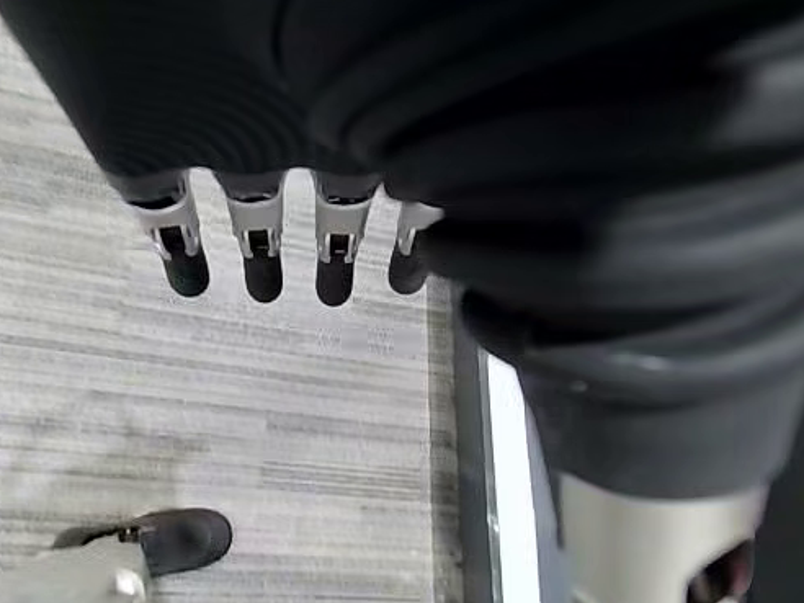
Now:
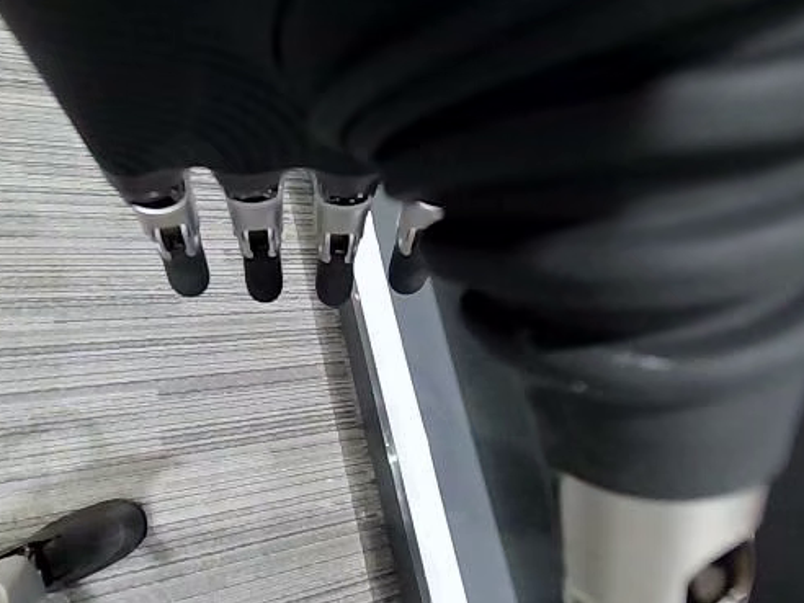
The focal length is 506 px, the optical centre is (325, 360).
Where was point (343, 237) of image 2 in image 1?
on the gripper
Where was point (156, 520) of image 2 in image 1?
[240, 547]
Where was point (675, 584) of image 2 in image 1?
on the gripper
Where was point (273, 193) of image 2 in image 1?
on the gripper
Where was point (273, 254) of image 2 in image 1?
on the gripper
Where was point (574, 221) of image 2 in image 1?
on the gripper
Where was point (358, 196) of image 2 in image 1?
on the gripper
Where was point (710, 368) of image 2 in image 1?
on the gripper
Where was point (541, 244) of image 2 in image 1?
on the gripper
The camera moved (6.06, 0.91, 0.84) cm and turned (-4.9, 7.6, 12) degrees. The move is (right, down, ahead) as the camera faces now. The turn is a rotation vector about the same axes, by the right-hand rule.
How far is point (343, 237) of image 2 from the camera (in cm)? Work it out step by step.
Match in image 1: it moves with the camera, so can't triangulate
Estimated depth ≈ 14.8 cm
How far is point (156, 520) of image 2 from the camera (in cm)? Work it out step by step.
Match in image 1: (240, 547)
Lens distortion: small
With the camera's turn undone = (240, 547) rotated by (4.9, -7.6, -12) degrees = (210, 524)
Shift in x = 210 - 156 = 54 px
Pixels from centre = 210 - 325 = -115 px
Depth = (focal length · move right - pixels from centre · move ahead) / shift = (506 · 6.06 - (-115) · 0.84) / 54 = (3066.36 - (-96.6)) / 54 = 3162.96 / 54 = 58.6 cm
